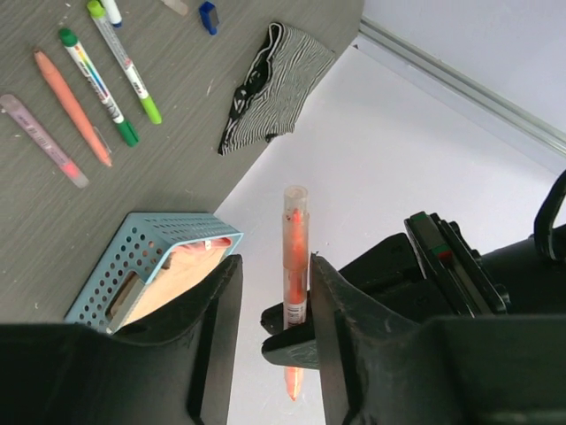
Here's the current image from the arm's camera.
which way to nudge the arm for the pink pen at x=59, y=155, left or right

left

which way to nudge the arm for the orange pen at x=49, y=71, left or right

left

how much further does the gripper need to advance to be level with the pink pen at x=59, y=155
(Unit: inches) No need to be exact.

6

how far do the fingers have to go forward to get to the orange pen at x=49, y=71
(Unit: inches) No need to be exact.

6

